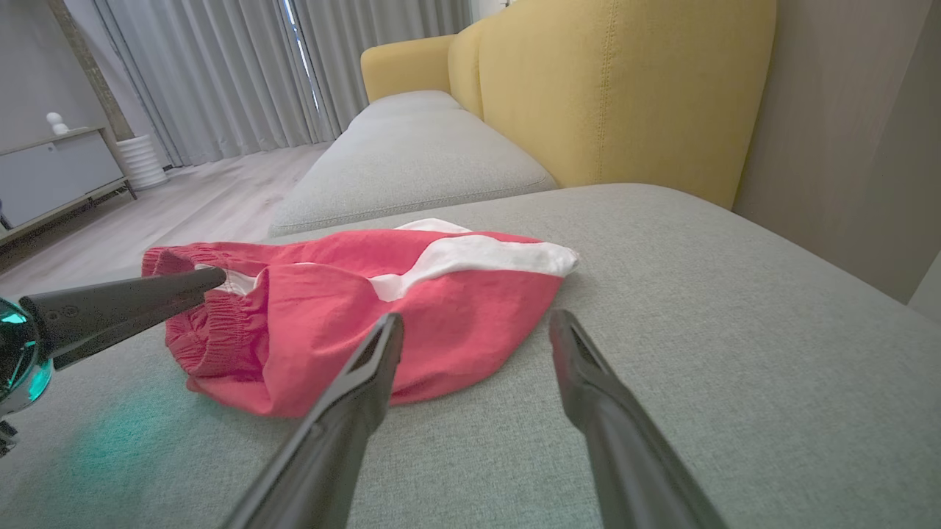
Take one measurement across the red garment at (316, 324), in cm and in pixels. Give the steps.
Actual size ≈ 25.2 cm
Edges: (166, 336), (548, 306)
Size in pixels = √((548 - 166)² + (336 - 306)²) = 383 px
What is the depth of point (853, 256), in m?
0.518
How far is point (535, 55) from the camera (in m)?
0.762
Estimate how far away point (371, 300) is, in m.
0.224
